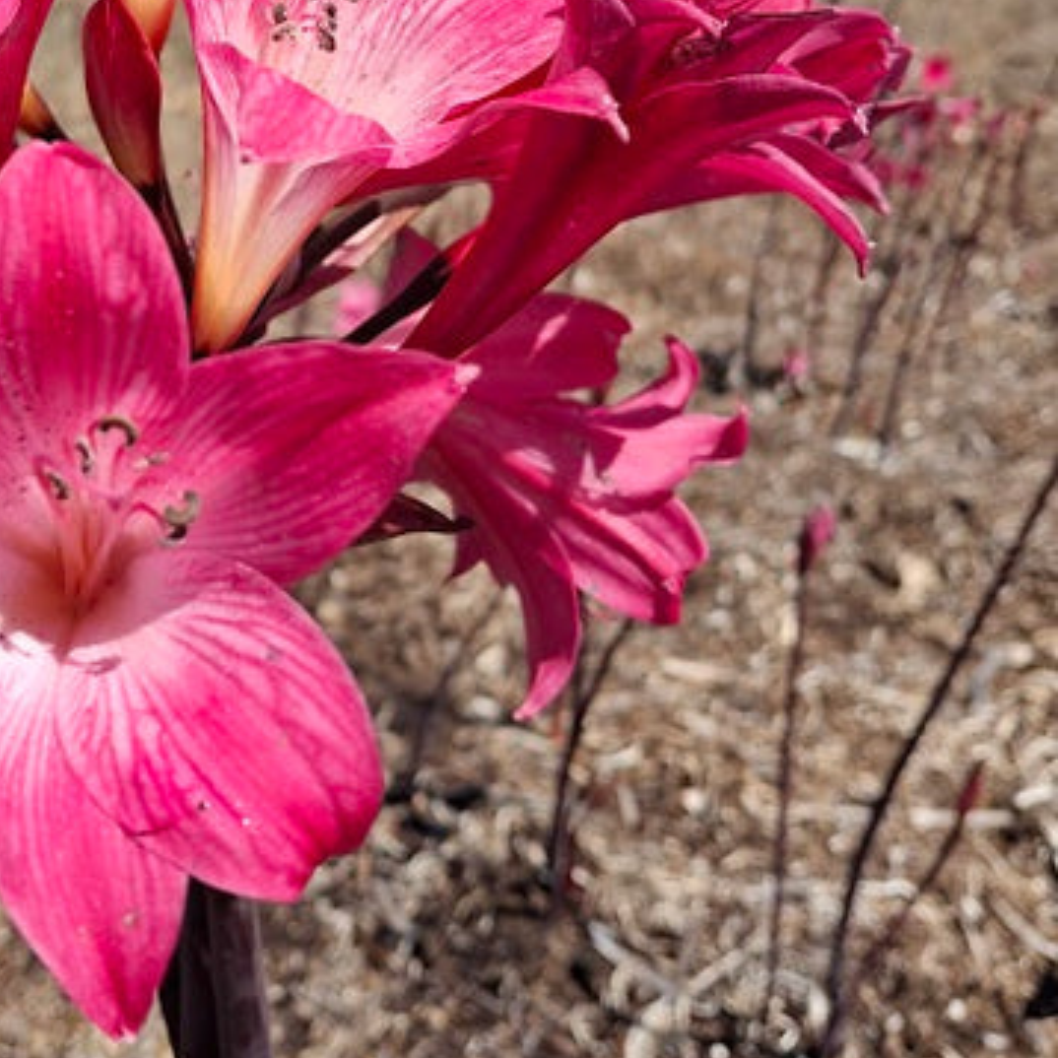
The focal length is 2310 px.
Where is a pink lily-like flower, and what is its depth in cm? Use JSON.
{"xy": [48, 580], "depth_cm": 29.0}
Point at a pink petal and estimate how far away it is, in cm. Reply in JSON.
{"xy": [63, 849], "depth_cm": 26.4}
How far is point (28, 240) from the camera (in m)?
0.274
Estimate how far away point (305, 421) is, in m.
0.274
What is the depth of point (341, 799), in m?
0.265
